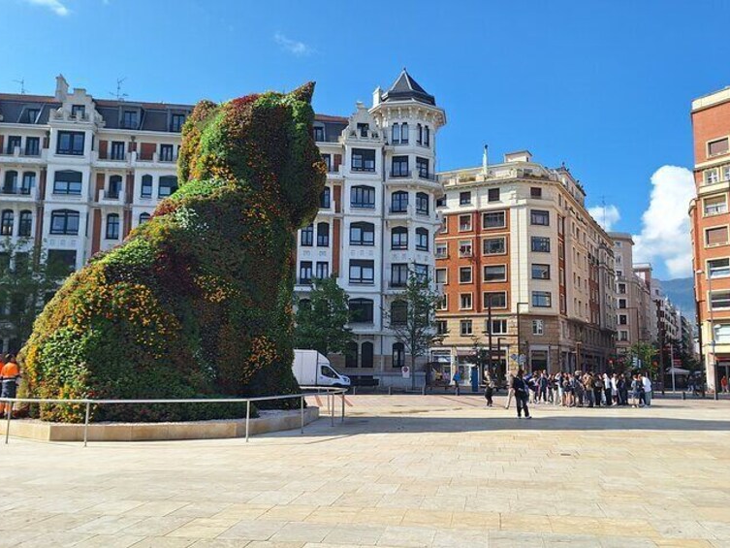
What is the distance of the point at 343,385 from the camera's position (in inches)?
1561

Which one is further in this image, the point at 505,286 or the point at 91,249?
the point at 505,286

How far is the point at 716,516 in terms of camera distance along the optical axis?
6.69 metres

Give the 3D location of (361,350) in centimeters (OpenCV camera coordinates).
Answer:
(-30, 616, 4981)

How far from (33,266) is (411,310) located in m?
26.8

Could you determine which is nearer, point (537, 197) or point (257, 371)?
point (257, 371)

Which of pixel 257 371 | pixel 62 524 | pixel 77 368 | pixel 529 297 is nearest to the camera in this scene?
pixel 62 524

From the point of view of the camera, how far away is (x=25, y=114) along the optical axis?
166ft

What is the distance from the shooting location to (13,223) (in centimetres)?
4866

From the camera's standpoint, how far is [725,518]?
260 inches

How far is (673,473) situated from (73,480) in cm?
885

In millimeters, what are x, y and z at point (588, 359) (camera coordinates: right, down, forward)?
(26965, 10267, 73760)

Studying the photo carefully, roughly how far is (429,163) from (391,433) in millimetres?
39699

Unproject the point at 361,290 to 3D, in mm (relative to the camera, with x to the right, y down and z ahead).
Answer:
(-301, 1323, 49712)

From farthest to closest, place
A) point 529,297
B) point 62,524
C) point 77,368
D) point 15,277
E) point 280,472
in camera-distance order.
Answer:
1. point 529,297
2. point 15,277
3. point 77,368
4. point 280,472
5. point 62,524

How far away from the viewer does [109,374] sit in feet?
45.6

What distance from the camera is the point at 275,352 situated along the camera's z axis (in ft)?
55.5

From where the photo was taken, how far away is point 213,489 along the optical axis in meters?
7.91

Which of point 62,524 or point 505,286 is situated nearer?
point 62,524

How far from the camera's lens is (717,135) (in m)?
53.5

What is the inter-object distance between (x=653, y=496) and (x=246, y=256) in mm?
11886

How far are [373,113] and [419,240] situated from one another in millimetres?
11672

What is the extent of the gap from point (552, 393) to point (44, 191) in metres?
40.9
